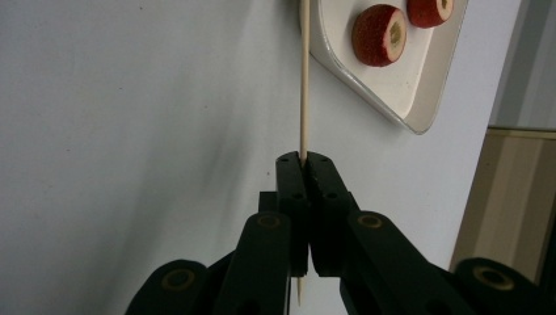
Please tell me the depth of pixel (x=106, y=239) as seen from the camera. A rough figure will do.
9 cm
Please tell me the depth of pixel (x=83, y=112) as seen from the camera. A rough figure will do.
8 cm
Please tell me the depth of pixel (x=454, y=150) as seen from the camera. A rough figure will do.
31 cm
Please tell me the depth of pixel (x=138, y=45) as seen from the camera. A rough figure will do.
9 cm
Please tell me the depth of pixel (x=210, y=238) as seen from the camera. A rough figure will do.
12 cm
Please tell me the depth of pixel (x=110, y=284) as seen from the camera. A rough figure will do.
10 cm
